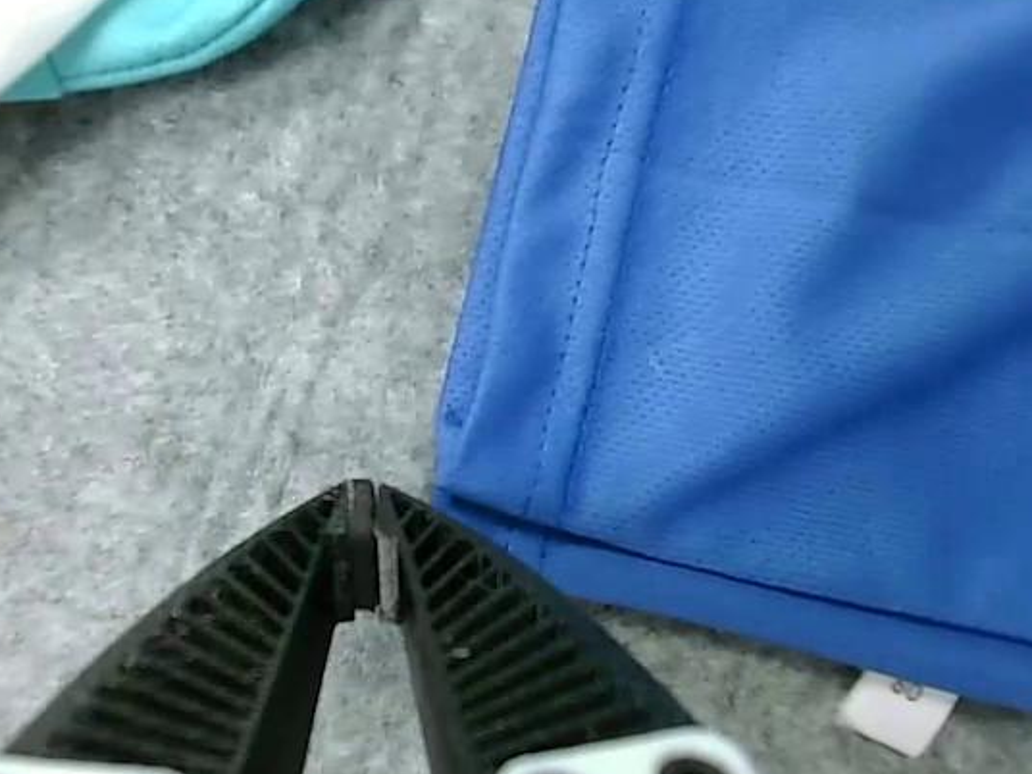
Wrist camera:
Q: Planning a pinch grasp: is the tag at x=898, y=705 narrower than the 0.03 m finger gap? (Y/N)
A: Y
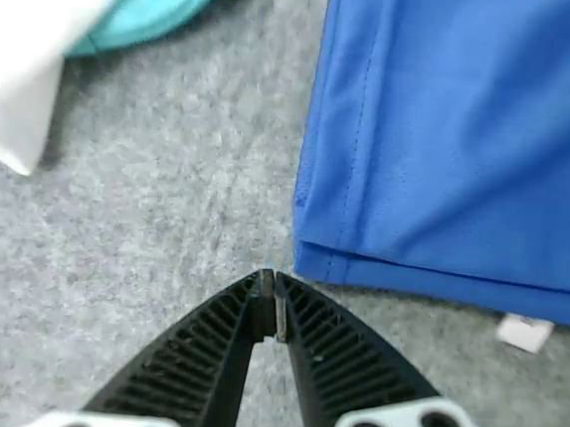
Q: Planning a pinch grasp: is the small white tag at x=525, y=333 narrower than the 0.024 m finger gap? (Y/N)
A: Y
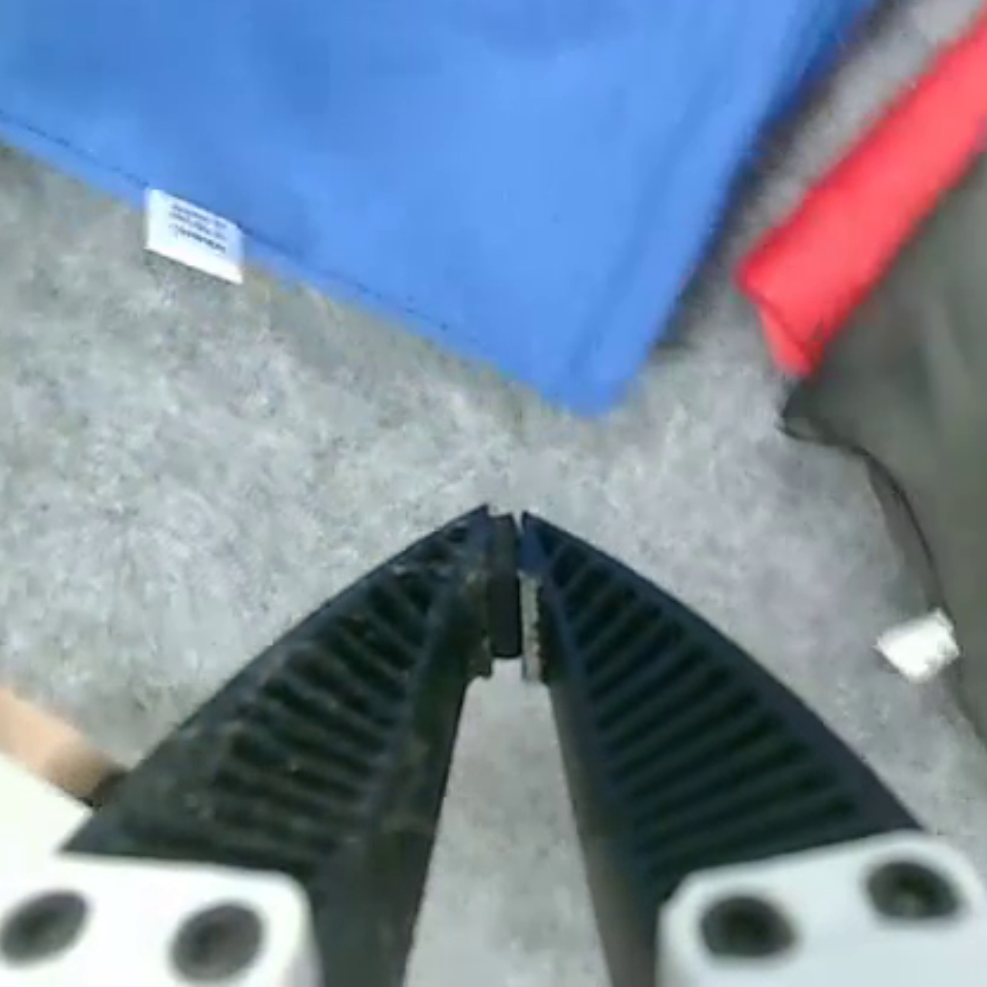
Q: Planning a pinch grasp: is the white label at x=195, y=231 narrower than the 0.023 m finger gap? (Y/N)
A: Y
